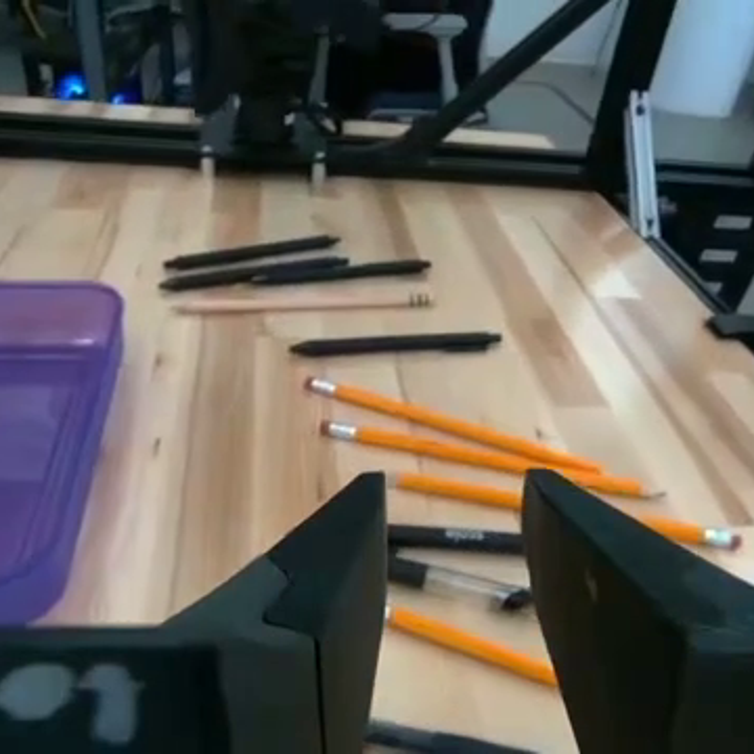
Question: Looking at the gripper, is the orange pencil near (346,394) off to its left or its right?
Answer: left

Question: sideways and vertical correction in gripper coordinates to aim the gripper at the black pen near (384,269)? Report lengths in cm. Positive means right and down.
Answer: [-2.5, 4.1]

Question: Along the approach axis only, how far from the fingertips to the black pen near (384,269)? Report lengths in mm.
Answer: 430

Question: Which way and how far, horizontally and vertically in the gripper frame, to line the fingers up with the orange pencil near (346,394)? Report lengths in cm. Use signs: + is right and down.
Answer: [-4.3, 8.7]

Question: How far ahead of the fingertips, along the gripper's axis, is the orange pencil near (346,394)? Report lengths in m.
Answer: 0.277

